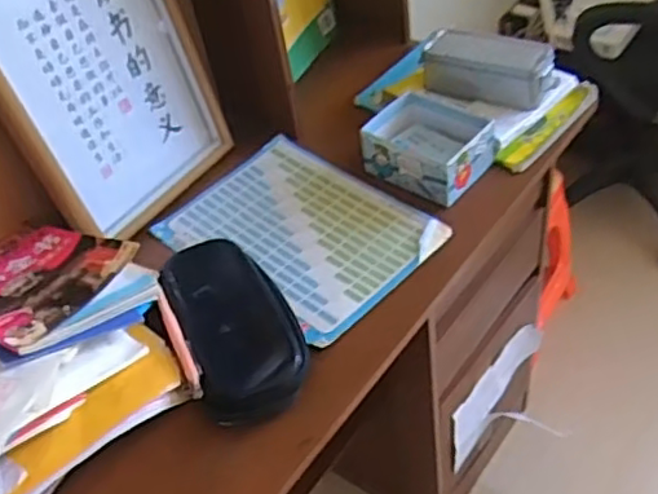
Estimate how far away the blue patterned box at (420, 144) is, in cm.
88.6
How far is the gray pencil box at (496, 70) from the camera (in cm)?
93.8
